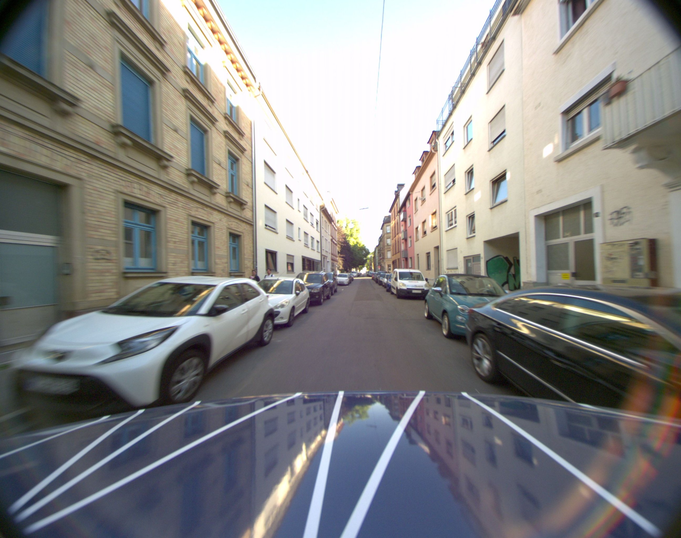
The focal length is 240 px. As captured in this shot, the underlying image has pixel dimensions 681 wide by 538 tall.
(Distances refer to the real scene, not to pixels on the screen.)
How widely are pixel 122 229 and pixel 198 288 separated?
3808mm

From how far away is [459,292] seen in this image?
7.53 m

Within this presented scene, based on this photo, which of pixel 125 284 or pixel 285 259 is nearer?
pixel 125 284

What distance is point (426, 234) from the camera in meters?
23.2

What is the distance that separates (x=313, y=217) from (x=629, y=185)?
85.0 ft

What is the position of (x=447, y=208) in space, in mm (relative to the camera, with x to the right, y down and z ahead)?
(7591, -4504, 17236)

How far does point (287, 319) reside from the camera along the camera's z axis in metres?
6.79

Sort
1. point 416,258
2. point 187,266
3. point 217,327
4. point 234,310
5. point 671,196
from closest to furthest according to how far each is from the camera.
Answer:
point 217,327 < point 234,310 < point 671,196 < point 187,266 < point 416,258

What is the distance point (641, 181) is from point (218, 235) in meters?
12.4

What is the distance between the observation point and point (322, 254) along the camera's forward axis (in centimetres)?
3322

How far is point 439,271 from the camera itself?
67.4 feet

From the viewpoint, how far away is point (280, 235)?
55.6 ft

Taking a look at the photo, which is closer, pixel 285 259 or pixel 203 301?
pixel 203 301

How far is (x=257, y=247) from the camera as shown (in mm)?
13295

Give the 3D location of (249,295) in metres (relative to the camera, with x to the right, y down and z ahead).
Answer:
(-1.88, 0.49, 4.89)

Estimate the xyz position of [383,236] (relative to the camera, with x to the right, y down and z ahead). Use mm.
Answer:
(12685, -10611, 71848)

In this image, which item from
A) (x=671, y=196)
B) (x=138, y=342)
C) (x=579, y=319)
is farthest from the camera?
(x=671, y=196)

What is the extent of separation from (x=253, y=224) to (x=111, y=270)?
7.47m

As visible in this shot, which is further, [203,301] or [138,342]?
[203,301]

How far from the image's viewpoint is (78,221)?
4.93m

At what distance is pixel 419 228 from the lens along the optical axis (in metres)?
26.1

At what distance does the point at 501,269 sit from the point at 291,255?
1416cm

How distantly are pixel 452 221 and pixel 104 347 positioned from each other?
64.1ft
